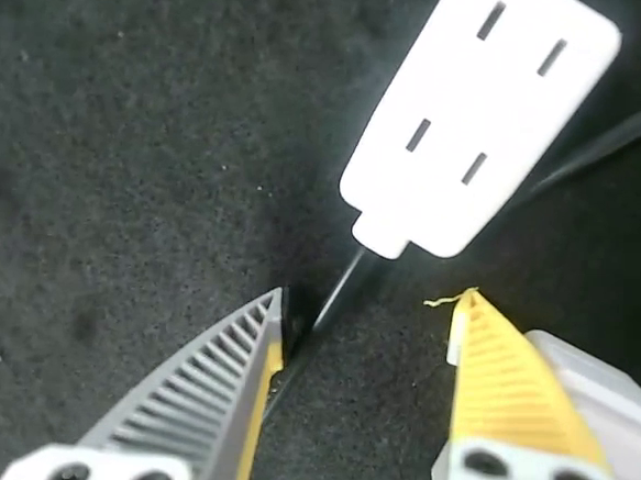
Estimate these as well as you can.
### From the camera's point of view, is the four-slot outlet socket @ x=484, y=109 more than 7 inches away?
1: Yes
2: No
2: No

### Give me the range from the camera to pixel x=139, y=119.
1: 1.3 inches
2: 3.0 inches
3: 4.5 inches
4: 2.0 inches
3: 4.5 inches

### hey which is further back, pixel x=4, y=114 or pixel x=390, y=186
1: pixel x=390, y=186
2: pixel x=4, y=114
2: pixel x=4, y=114

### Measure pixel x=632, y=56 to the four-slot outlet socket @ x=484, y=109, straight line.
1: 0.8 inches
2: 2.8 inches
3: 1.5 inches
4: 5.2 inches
3: 1.5 inches

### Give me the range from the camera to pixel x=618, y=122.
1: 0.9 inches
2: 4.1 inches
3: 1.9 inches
2: 4.1 inches

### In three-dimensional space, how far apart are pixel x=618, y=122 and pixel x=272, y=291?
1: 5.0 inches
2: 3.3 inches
2: 3.3 inches

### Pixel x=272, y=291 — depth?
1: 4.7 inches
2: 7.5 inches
1: 4.7 inches

